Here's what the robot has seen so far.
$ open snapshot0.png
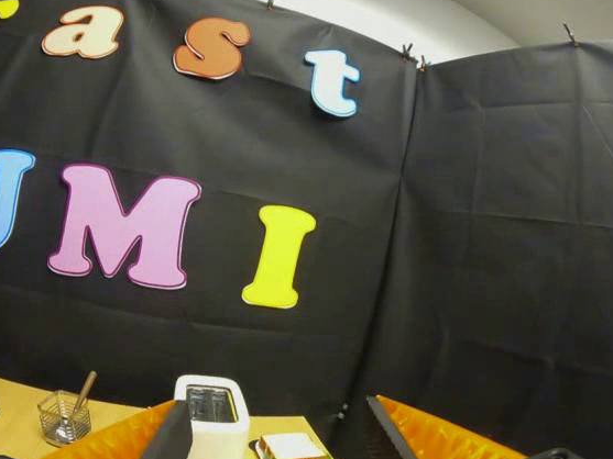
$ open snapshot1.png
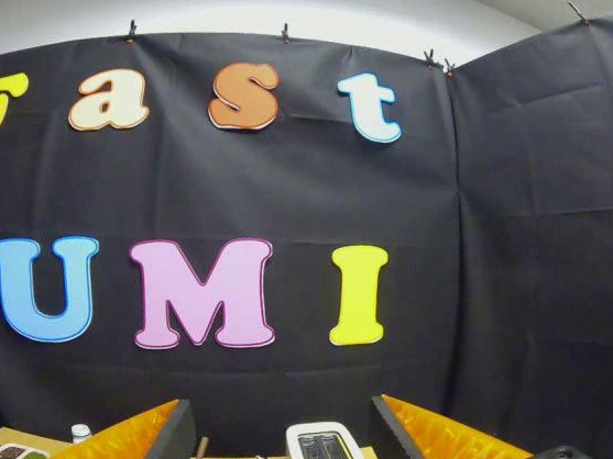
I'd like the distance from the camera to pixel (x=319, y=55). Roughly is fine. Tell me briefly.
The depth is 1117 millimetres.
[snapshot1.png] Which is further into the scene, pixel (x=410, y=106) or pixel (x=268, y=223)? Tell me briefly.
pixel (x=410, y=106)
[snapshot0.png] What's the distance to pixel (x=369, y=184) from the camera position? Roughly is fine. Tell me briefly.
That's 1130 millimetres.
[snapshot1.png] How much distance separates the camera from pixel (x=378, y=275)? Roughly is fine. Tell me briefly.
Somewhere near 1014 millimetres.
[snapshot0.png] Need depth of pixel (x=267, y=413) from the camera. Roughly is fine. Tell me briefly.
About 970 millimetres from the camera.
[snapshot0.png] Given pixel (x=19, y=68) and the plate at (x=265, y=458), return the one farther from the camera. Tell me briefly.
Pixel (x=19, y=68) is more distant.
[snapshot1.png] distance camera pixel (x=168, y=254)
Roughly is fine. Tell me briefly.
The camera is 889 millimetres from pixel (x=168, y=254).
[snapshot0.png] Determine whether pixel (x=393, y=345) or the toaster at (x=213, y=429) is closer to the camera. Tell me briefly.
The toaster at (x=213, y=429), I think.
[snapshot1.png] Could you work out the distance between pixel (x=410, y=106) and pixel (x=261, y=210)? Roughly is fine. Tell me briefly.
Close to 674 millimetres.
